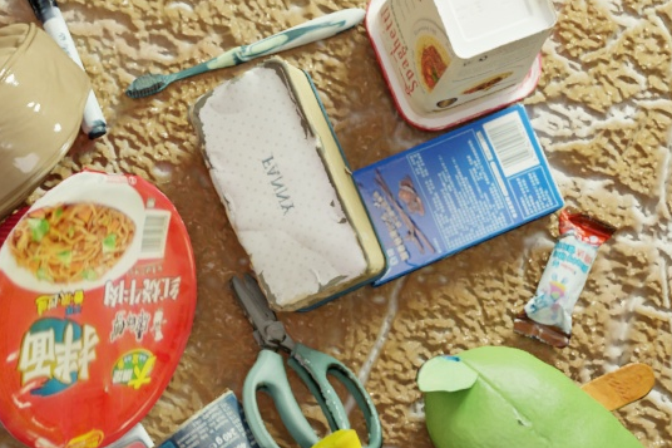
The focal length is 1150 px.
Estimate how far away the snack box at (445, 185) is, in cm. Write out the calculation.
Opposite edges: (373, 225), (543, 154)
True size ≈ 13.8 cm
Size in pixels = √((543 - 373)² + (225 - 154)²) = 184 px
Distance from the camera = focal length × true size / size in pixels = 1150 × 13.8 / 184 = 86.2 cm
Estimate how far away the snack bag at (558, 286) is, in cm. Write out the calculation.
Opposite edges: (588, 216), (538, 339)
True size ≈ 10.0 cm
Size in pixels = √((588 - 538)² + (339 - 216)²) = 133 px
Distance from the camera = focal length × true size / size in pixels = 1150 × 10.0 / 133 = 86.5 cm
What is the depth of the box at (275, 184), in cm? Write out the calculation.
Opposite edges: (238, 74), (332, 299)
True size ≈ 17.4 cm
Size in pixels = √((332 - 238)² + (299 - 74)²) = 244 px
Distance from the camera = focal length × true size / size in pixels = 1150 × 17.4 / 244 = 82.0 cm
